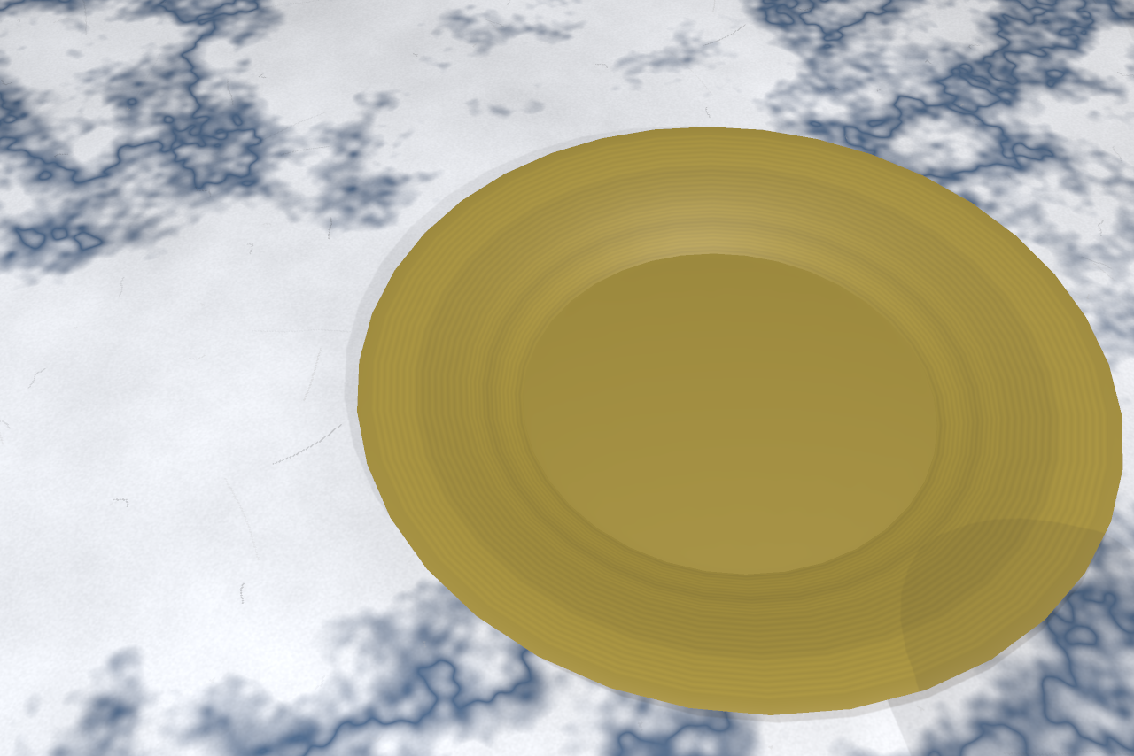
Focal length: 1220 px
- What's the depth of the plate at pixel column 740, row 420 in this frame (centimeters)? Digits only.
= 29.3
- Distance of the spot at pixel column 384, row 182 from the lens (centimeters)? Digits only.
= 35.5
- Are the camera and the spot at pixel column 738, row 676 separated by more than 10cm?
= Yes
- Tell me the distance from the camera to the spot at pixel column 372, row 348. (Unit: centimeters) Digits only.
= 29.1
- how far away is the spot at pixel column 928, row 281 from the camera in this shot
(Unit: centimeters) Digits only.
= 31.4
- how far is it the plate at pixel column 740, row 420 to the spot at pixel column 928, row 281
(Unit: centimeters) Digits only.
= 6.6
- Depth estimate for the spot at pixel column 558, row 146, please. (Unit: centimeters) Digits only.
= 36.5
